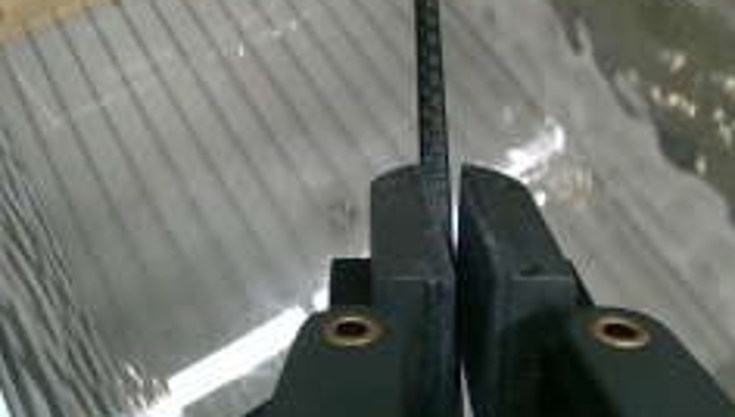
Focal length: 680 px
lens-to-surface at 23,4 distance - 23.2cm
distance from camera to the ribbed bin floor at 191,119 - 21.9cm
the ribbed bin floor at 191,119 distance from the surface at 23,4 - 7.6cm
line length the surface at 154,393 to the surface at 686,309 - 15.1cm
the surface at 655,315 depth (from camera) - 19.3cm
